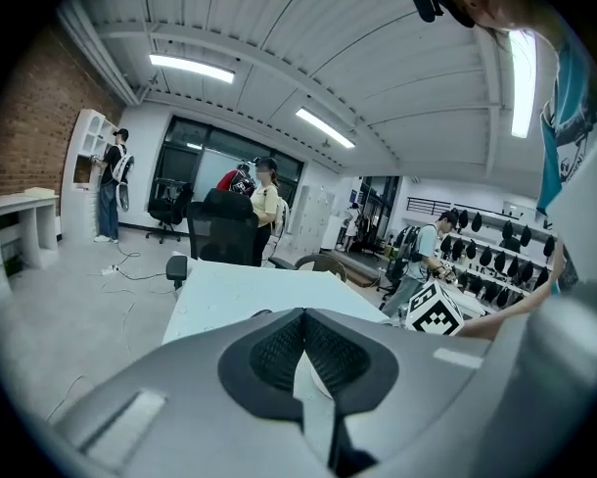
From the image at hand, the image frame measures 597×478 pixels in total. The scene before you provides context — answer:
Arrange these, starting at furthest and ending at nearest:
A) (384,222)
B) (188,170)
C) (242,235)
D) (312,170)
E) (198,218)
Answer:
1. (384,222)
2. (312,170)
3. (188,170)
4. (242,235)
5. (198,218)

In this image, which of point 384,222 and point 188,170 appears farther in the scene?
point 384,222

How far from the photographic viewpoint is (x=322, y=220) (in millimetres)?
4029

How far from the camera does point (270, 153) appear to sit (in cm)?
356.1

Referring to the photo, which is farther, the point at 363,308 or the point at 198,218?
the point at 198,218

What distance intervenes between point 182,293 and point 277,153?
4.140 metres

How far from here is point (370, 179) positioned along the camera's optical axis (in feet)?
16.374

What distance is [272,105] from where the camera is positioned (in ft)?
7.005

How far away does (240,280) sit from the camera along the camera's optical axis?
526mm

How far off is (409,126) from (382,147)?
0.722 metres

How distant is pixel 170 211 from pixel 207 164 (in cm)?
138.1

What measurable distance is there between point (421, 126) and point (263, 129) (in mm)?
3109

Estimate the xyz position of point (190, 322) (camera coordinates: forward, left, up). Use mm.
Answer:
(269, 247, -191)

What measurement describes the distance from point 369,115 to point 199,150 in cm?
346.8

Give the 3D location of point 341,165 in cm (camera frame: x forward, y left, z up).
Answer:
(415.3, -129.7, 227.4)

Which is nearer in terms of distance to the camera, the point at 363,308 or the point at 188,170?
the point at 363,308

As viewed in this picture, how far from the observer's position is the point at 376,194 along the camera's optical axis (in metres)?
5.134

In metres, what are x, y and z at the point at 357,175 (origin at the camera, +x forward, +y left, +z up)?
(3.855, -1.684, 1.810)

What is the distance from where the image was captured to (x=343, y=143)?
229.6 cm

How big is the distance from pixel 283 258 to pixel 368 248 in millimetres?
3350

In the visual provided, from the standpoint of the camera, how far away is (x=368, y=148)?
2.703 metres

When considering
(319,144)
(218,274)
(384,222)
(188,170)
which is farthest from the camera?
(384,222)

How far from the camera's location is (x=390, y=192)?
16.419ft
